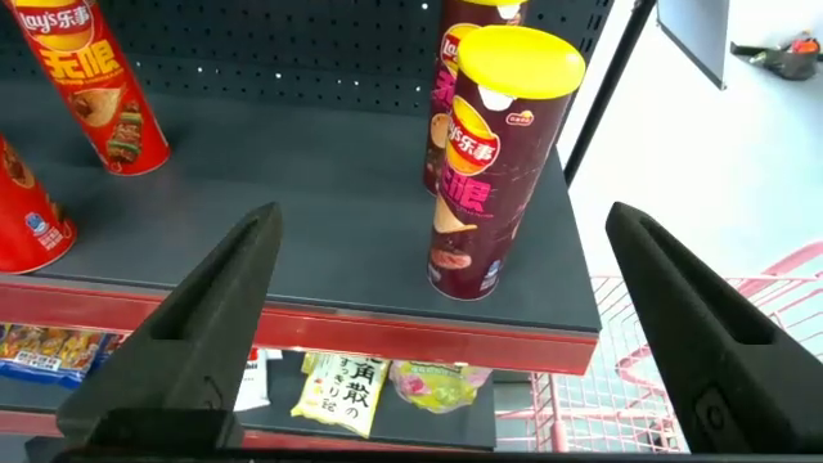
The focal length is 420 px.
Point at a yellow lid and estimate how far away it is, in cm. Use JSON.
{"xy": [521, 62], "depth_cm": 21.4}
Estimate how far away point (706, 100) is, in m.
2.373
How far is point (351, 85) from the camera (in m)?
0.529
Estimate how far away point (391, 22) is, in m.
0.470
